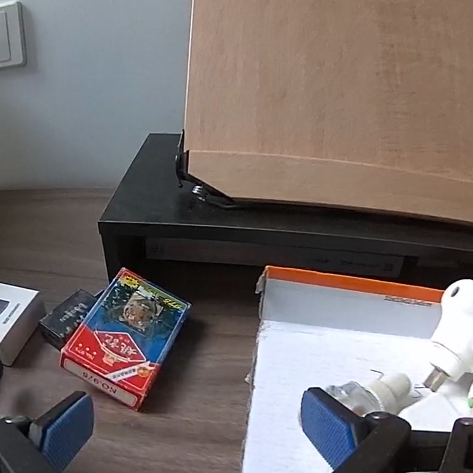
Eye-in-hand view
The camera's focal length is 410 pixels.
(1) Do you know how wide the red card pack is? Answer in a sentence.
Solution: The physical width of the red card pack comes out to 0.059 m.
